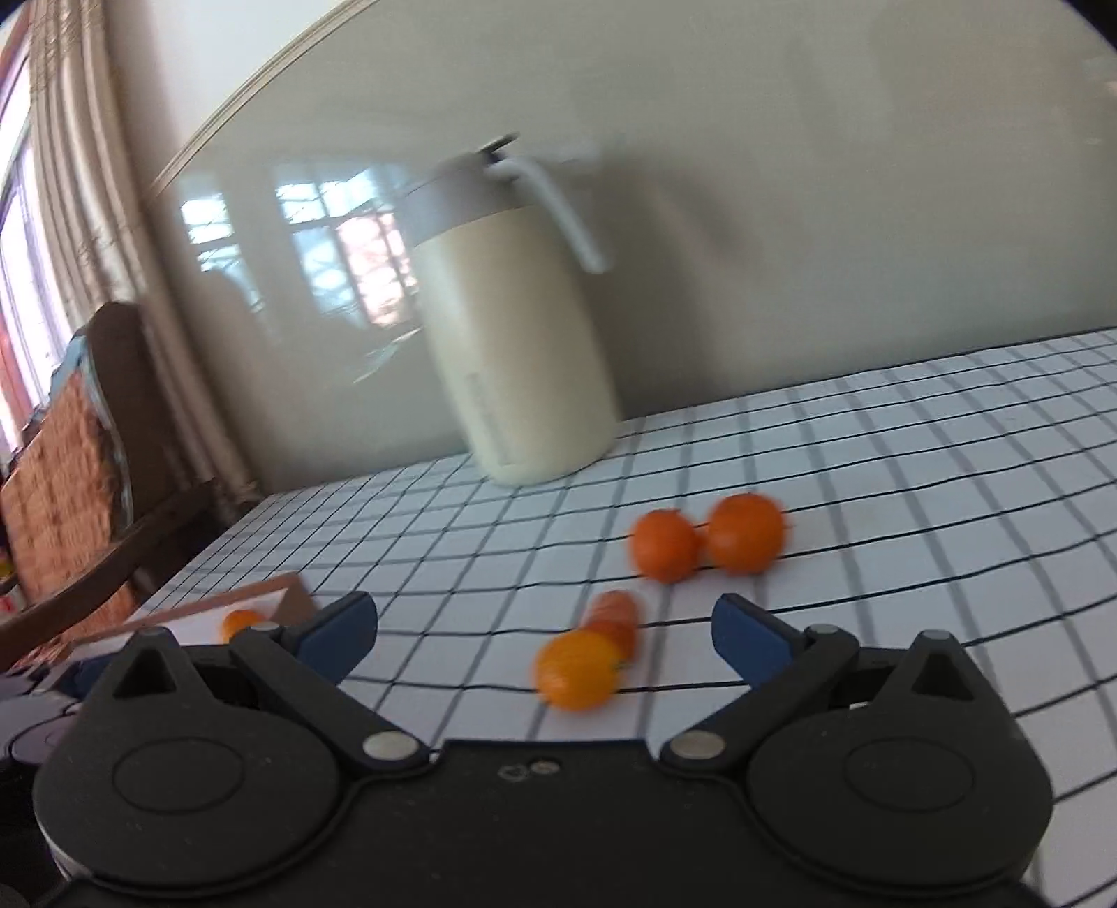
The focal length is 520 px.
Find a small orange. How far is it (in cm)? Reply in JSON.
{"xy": [664, 543], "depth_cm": 25.7}
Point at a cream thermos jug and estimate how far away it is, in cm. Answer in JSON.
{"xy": [509, 332], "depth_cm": 38.8}
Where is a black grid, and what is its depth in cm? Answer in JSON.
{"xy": [948, 493], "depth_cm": 23.2}
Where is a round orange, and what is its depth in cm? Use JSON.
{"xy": [576, 666], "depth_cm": 19.9}
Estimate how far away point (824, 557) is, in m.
0.238
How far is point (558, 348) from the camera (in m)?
0.400
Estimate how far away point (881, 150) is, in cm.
33.5
